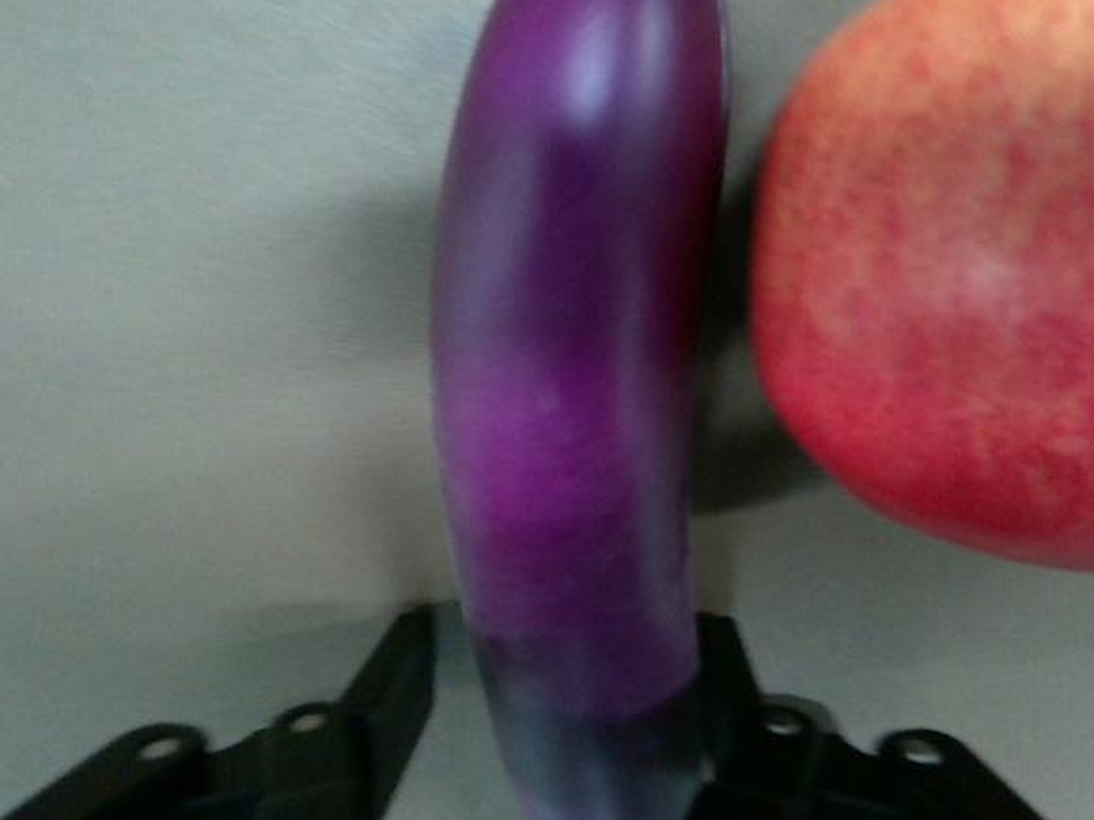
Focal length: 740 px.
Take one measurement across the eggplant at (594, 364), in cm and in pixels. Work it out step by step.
Actual size ≈ 3.5 cm
Edges: (433, 359), (692, 368)
Size in pixels = √((692 - 433)² + (368 - 359)²) = 259 px
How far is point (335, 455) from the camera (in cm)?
13.8
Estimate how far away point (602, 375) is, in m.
0.092
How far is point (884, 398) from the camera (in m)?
0.082
